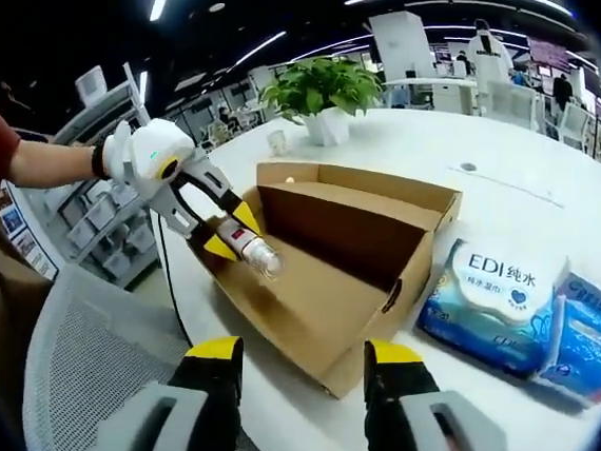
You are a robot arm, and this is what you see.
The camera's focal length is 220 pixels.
Input: Say which is nearer to the lens: pixel (398, 75) or pixel (149, 126).
Output: pixel (149, 126)
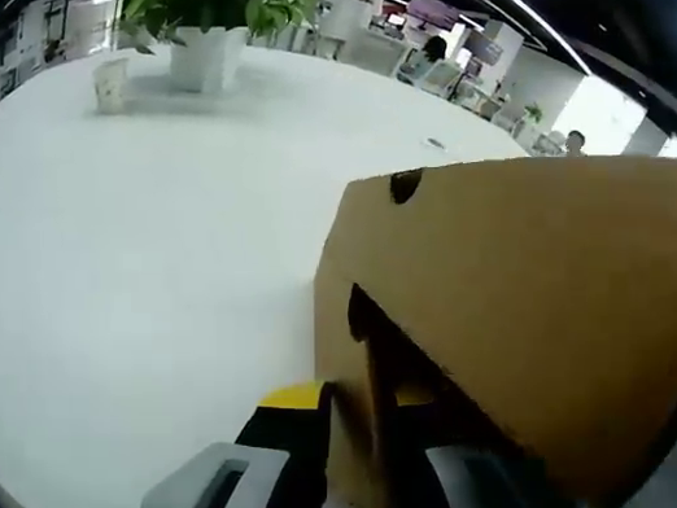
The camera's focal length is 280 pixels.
Input: Say which is nearer to the lens: pixel (391, 136) or pixel (346, 237).
Output: pixel (346, 237)
